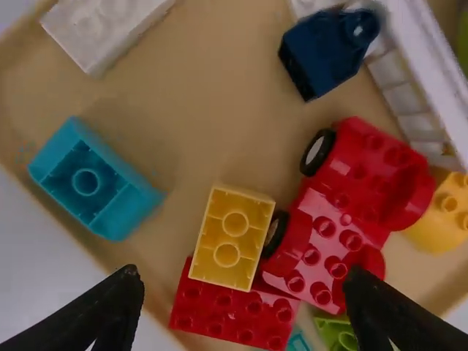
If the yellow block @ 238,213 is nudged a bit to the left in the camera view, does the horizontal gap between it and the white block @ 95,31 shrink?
yes
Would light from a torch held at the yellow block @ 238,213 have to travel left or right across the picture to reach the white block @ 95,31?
left
